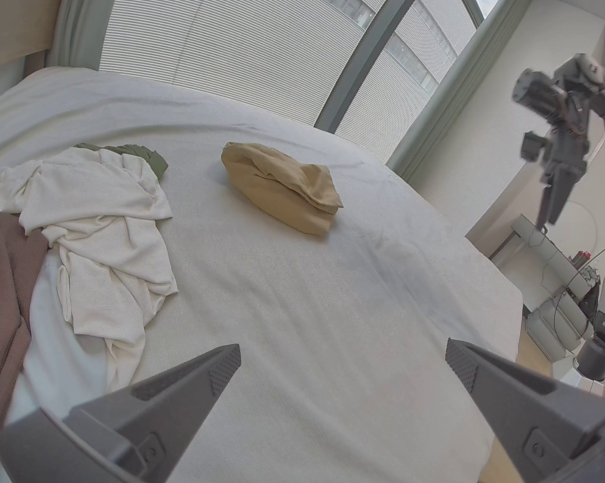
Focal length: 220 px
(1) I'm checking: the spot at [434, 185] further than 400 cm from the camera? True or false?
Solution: false
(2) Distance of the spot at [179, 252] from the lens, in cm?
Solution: roughly 25.3 cm
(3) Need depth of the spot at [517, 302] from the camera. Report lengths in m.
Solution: roughly 0.629 m
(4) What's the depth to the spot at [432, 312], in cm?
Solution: roughly 36.1 cm
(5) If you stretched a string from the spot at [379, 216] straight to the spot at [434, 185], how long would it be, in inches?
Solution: roughly 62.1 in
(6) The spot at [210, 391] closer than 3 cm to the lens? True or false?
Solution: false
